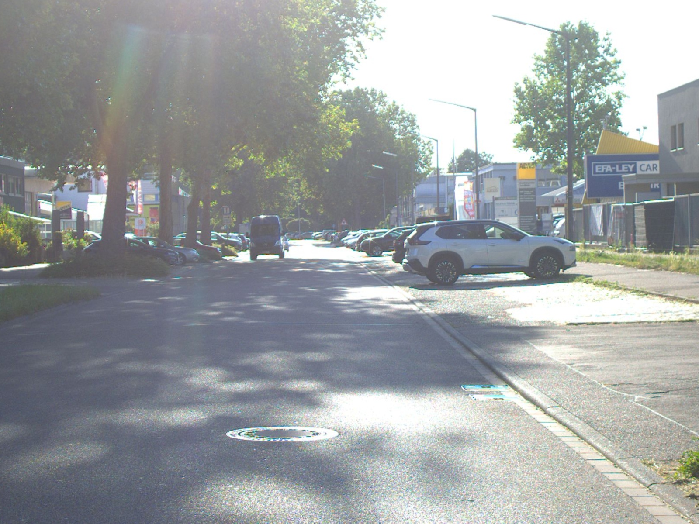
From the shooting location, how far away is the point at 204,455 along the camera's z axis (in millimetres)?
10468

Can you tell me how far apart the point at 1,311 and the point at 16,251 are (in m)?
48.3

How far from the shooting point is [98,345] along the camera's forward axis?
21104 millimetres

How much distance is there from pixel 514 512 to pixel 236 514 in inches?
61.1

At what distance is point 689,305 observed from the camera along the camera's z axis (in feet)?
83.3

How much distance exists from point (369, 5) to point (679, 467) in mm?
67642

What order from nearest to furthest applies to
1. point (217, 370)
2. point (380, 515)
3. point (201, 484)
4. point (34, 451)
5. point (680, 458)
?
point (380, 515) → point (201, 484) → point (680, 458) → point (34, 451) → point (217, 370)

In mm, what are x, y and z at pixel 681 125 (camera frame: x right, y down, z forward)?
(16692, -6813, 75323)

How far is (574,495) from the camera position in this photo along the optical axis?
8918mm

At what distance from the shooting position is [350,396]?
568 inches

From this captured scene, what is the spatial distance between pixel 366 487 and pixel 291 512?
0.86m

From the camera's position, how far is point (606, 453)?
1072 centimetres

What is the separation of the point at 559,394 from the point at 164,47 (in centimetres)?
4985

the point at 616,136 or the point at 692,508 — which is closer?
the point at 692,508

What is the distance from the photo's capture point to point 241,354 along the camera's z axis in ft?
61.7

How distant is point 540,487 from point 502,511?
2.93 feet

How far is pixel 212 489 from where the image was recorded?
908 centimetres

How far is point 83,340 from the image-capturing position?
871 inches

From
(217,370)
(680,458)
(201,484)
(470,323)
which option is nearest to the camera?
(201,484)

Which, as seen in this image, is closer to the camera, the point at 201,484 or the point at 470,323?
the point at 201,484

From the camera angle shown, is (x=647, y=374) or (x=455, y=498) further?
(x=647, y=374)

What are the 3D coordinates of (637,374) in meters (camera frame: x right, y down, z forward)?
(3.01, 1.17, 15.66)

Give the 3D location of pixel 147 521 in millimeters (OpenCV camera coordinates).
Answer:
(-1089, 1388, 8049)
